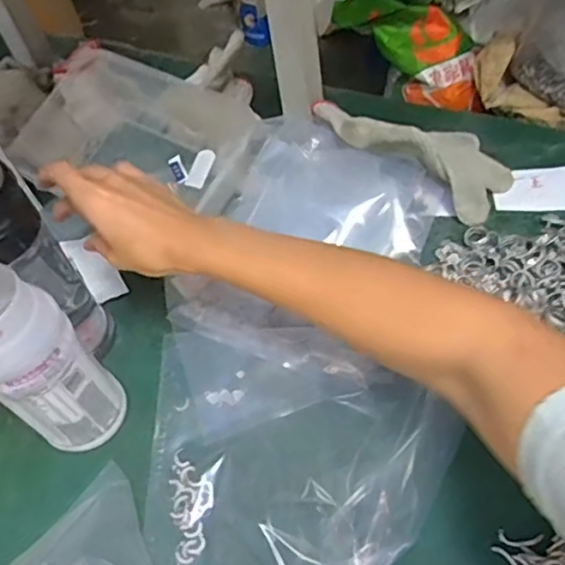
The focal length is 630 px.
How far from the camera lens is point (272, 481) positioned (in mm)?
434

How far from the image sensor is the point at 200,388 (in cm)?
50.2

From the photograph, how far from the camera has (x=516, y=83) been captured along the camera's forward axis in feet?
4.842

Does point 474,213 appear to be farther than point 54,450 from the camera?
Yes

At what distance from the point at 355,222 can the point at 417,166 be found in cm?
8.7

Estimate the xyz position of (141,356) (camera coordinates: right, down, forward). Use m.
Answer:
(-0.115, 0.062, 0.526)

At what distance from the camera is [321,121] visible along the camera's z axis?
59.5 cm

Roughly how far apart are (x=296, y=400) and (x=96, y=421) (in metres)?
0.148

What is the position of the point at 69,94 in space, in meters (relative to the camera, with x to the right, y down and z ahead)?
(-0.209, -0.183, 0.666)

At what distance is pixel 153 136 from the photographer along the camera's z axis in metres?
0.655

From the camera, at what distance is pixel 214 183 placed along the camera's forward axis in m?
0.602

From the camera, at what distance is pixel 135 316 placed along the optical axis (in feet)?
1.853

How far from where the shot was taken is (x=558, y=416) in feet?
0.879

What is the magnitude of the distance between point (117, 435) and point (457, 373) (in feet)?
0.916

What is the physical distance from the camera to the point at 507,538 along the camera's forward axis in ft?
1.312

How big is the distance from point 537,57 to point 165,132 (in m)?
1.073

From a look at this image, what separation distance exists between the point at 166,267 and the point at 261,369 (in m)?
0.120

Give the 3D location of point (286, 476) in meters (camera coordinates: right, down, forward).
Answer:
(0.003, 0.136, 0.430)

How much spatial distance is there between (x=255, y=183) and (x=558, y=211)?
27.6 cm

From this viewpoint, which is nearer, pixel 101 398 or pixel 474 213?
pixel 101 398
